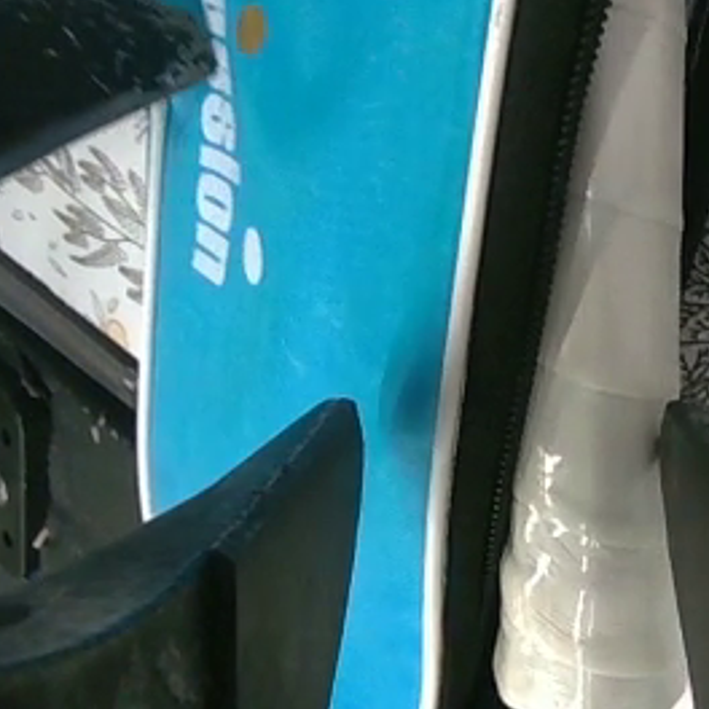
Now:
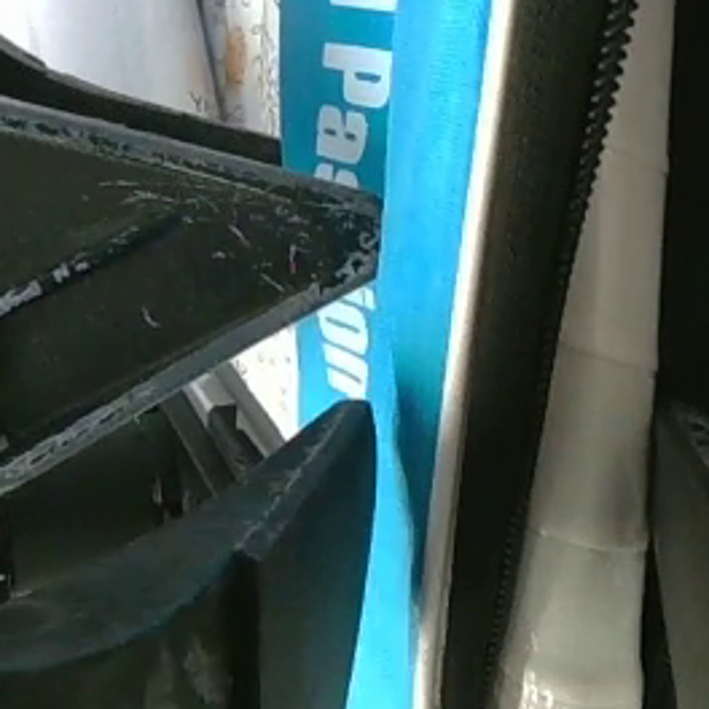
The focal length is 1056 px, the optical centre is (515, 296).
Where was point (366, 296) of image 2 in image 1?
[219, 114]
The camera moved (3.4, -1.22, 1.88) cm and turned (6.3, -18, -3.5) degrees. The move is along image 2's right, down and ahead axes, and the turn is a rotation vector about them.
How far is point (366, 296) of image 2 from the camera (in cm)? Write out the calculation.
In image 1: (219, 114)
Lens distortion: small
Corrected for the turn = (219, 114) rotated by (-6.3, 18, 3.5) degrees = (567, 230)
Parallax in x = 567 - 366 = 201 px
Pixels from centre = 567 - 515 = 52 px
Depth = (focal length * move right - pixels from centre * move ahead) / parallax = (1056 * 3.4 - 52 * 1.88) / 201 = (3590.4 - 97.76) / 201 = 3492.64 / 201 = 17.4 cm
